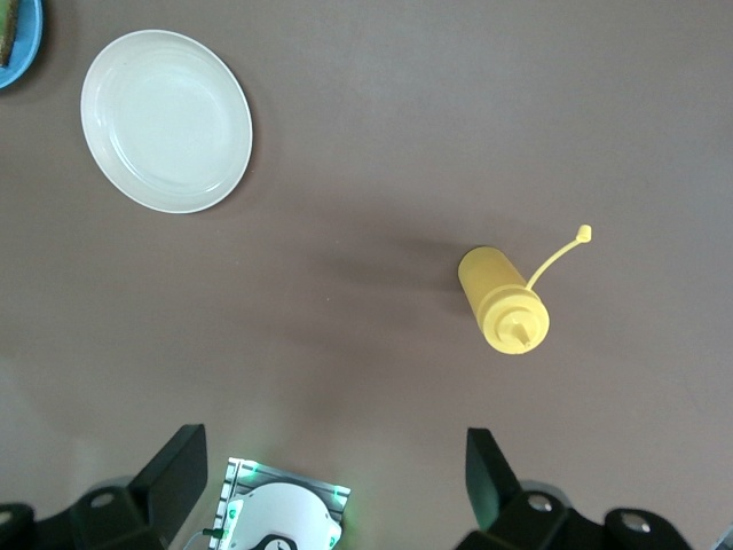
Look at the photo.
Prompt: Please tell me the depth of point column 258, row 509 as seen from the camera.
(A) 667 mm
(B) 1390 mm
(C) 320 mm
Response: (A)

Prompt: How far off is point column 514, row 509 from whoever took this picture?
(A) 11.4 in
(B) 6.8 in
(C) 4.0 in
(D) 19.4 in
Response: (C)

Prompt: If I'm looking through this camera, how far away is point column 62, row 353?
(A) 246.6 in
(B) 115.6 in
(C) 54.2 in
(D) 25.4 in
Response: (D)

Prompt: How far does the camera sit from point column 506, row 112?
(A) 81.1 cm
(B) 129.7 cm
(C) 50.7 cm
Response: (C)

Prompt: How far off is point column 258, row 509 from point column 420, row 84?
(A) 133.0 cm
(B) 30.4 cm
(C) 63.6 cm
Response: (C)

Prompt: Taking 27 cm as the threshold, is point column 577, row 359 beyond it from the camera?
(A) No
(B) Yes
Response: (B)

